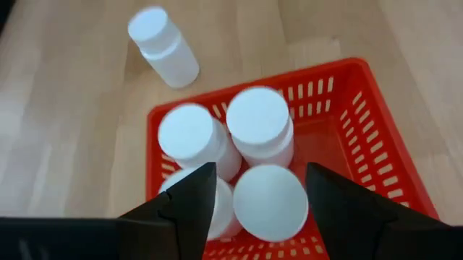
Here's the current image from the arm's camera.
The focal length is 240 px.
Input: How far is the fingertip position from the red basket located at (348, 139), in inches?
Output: 4
